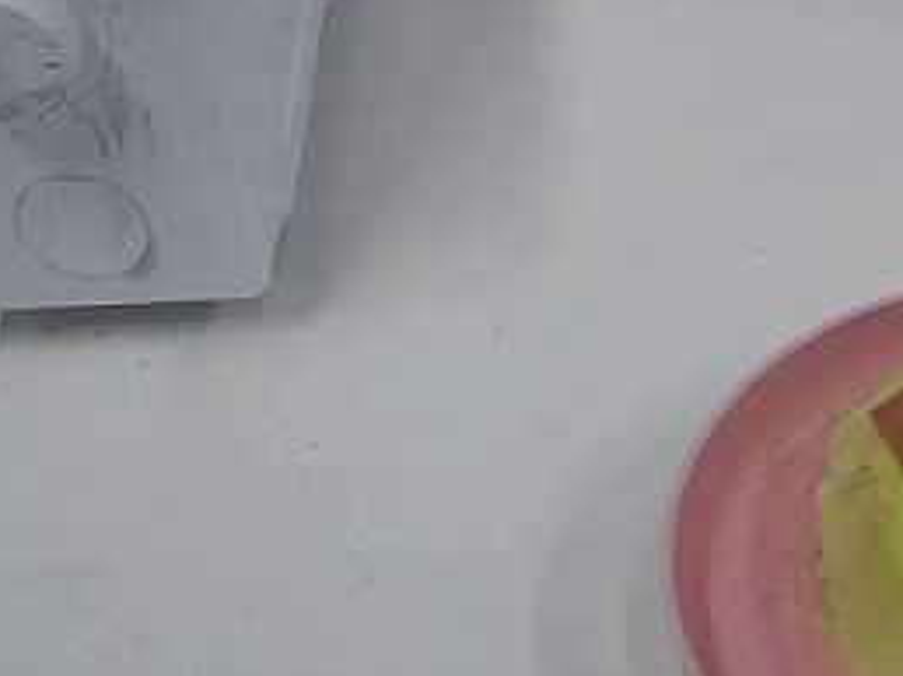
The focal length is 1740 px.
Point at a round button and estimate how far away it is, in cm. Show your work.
Position in the image: (85, 222)
Opposite edges: (15, 225), (148, 225)
Size in the image = 148 - 15 = 133 px
Actual size ≈ 3.6 cm
Depth = focal length × actual size / size in the image = 1740 × 3.6 / 133 = 47.1 cm
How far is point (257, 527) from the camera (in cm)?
48.3
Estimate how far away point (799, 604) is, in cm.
45.2
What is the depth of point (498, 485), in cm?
49.2
